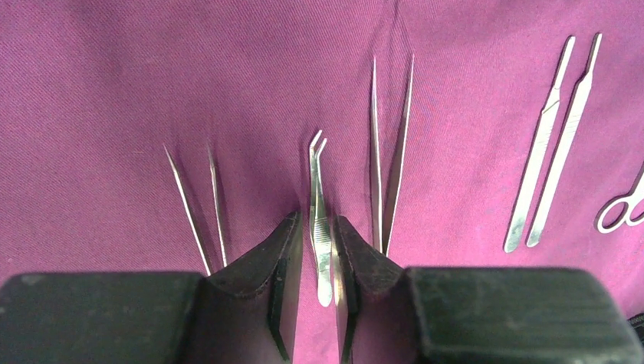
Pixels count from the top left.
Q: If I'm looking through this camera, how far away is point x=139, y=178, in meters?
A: 0.119
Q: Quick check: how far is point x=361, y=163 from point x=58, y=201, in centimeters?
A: 11.4
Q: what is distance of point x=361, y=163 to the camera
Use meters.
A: 0.144
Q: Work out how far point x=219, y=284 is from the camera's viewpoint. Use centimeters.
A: 7.2
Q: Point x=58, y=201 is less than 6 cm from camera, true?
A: no
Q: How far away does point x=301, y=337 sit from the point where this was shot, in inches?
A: 7.3
